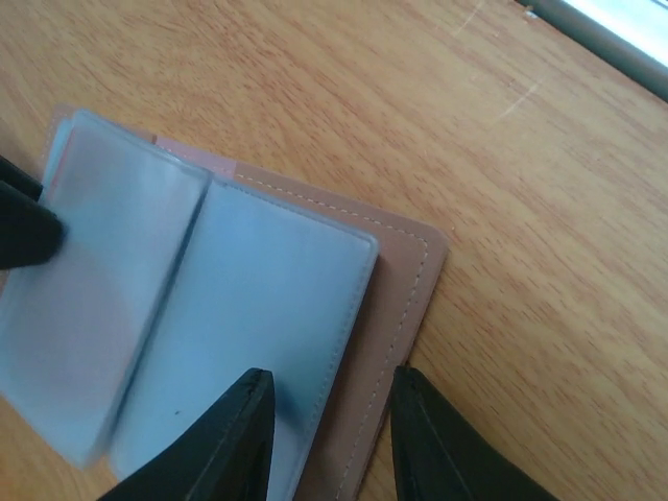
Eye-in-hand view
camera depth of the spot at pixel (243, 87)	122 mm
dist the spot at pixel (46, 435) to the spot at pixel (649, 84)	186 mm
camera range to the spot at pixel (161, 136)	135 mm
